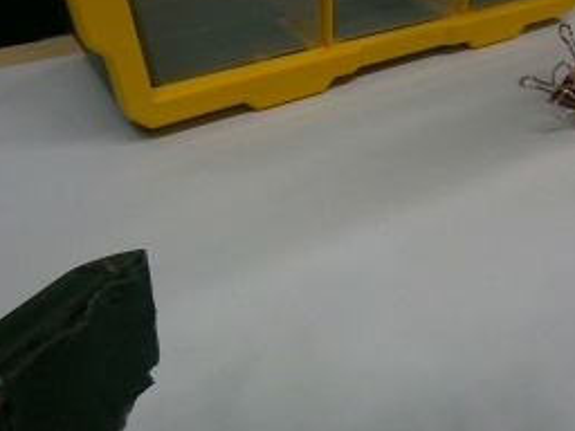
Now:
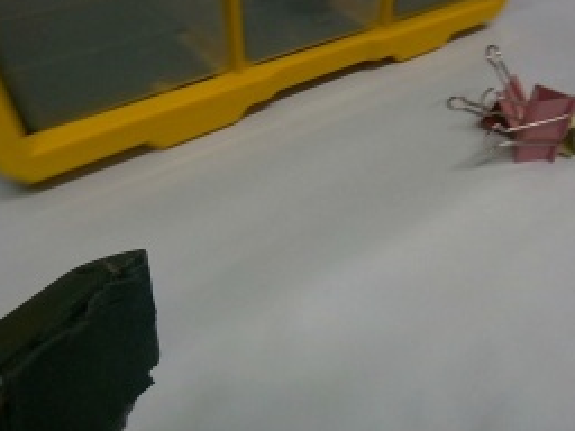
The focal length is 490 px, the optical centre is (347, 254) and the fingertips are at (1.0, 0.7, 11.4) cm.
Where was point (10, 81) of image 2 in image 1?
[145, 45]
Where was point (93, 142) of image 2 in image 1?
[203, 97]
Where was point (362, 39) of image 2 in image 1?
[440, 24]
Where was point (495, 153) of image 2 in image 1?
[564, 123]
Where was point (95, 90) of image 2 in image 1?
[209, 54]
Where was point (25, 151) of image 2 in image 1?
[151, 98]
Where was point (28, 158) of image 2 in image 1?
[152, 104]
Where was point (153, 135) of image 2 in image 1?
[252, 96]
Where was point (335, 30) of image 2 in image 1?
[415, 16]
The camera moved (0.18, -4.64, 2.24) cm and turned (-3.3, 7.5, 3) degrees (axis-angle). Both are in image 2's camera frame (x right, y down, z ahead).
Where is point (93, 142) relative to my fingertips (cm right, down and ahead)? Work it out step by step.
In image 1: (203, 97)
Lens distortion: small
With the camera's turn undone = (203, 97) rotated by (3.3, -7.5, -3) degrees = (117, 66)
Shift in y = 66 - 142 = -76 px
Pixels from centre = 66 - 254 = -188 px
Depth = (focal length * move down - pixels from centre * move ahead) / shift = (490 * (-4.64) - (-188) * 2.24) / (-76) = (-2273.6 - (-421.12)) / (-76) = -1852.48 / (-76) = 24.4 cm
Right of the camera ≈ -12.9 cm
Down from the camera ≈ -5.6 cm
From the fingertips = (right, down, depth) - fingertips = (-12.9, -5.6, 24.4) - (1.0, 0.7, 11.4) = (-13.9, -6.3, 13.0) cm
Between the fingers? no
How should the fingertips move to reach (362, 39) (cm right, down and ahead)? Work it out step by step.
In image 1: (440, 24)
Lens distortion: small
With the camera's turn undone = (440, 24) rotated by (3.3, -7.5, -3) degrees = (364, -11)
Shift in y = -11 - 39 = -50 px
Pixels from centre = -11 - 254 = -265 px
Depth = (focal length * move down - pixels from centre * move ahead) / shift = (490 * (-4.64) - (-265) * 2.24) / (-50) = (-2273.6 - (-593.6)) / (-50) = -1680 / (-50) = 33.6 cm
Right of the camera ≈ 1.0 cm
Down from the camera ≈ -14.9 cm
From the fingertips = (right, down, depth) - fingertips = (1.0, -14.9, 33.6) - (1.0, 0.7, 11.4) = (0.0, -15.6, 22.2) cm
Between the fingers? no
